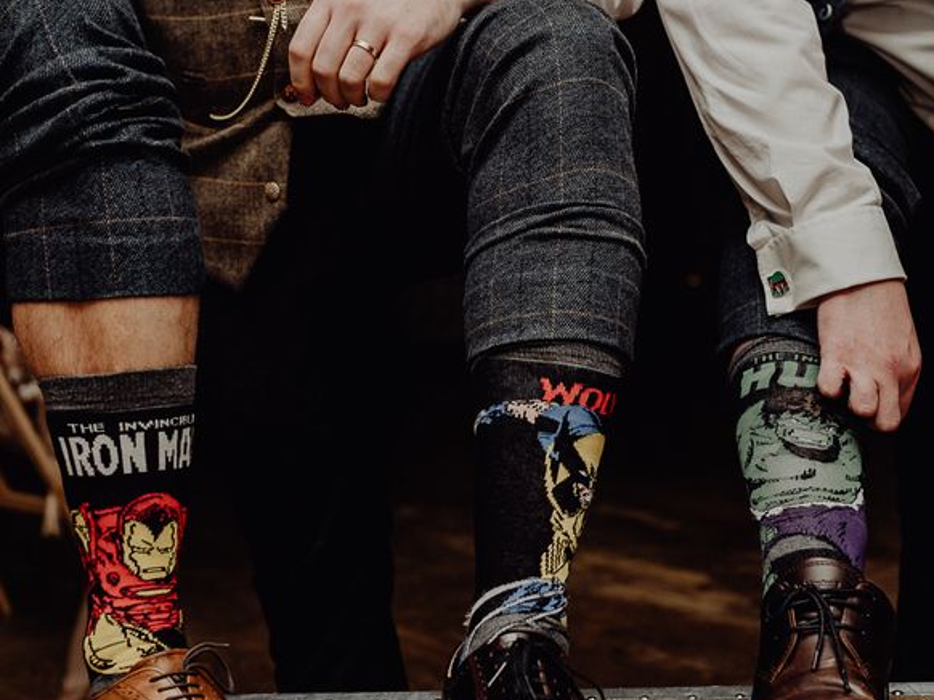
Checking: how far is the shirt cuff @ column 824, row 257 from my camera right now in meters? About 1.24 m.
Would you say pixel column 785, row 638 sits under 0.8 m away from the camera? No.
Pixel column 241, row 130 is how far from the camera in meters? About 1.45 m.
